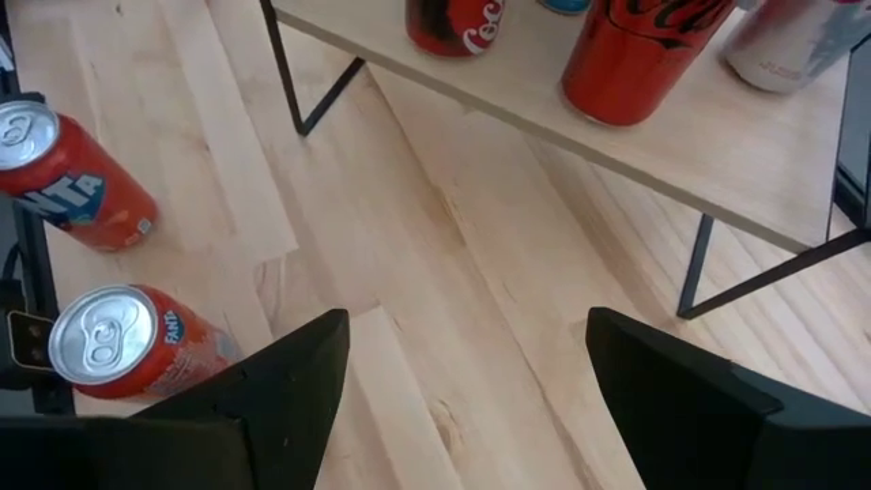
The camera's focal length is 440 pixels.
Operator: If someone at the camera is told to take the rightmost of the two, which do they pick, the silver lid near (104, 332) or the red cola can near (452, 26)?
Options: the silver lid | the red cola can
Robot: the red cola can
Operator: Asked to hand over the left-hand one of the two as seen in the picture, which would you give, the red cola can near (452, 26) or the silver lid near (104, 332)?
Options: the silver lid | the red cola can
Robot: the silver lid
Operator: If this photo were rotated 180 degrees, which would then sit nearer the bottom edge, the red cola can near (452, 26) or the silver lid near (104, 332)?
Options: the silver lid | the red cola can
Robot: the red cola can
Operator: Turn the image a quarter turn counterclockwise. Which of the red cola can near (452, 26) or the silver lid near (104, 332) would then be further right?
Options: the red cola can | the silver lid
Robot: the silver lid
